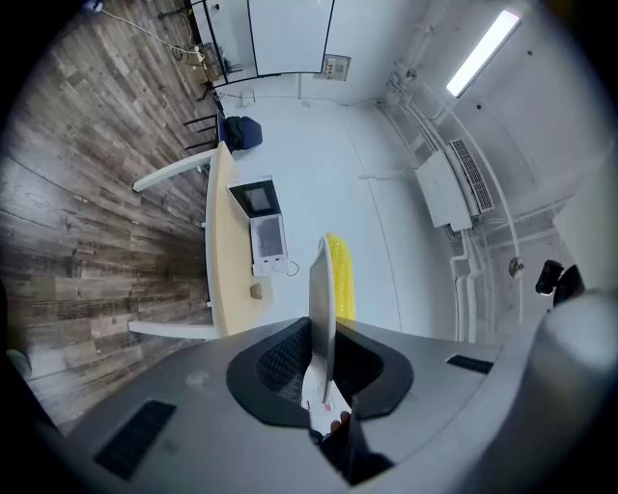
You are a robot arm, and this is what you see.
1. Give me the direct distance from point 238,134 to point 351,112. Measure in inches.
Straight line: 70.5 in.
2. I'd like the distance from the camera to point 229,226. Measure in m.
Looks like 0.637 m.
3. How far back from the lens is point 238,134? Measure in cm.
The depth is 127.8 cm.
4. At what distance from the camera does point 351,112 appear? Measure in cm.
The camera is 182.3 cm from point 351,112.
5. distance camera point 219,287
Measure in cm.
About 48.0 cm from the camera.
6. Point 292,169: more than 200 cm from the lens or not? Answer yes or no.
no
